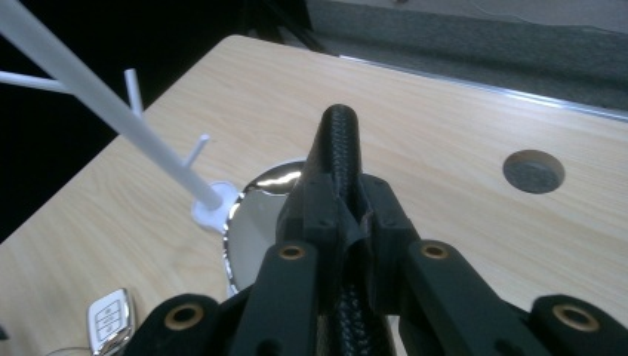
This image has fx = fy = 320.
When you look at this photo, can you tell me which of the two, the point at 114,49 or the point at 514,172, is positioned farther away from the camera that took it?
the point at 114,49

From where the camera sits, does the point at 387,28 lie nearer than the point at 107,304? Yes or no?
no

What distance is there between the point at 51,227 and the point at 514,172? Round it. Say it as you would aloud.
twenty-three inches

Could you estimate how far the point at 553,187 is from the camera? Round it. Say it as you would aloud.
eleven inches

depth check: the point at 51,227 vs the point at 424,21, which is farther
the point at 424,21

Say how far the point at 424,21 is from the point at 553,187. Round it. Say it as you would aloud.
fifty inches

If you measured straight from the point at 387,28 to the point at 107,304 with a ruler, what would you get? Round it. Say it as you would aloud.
fifty-eight inches

